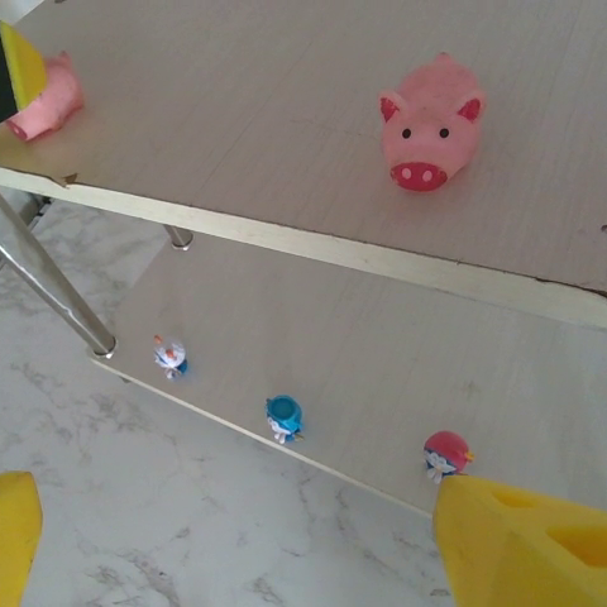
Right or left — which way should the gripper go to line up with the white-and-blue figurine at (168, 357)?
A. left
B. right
A
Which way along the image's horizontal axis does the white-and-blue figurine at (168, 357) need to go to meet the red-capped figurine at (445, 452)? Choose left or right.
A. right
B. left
A
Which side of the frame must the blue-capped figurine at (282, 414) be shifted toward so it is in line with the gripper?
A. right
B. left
B
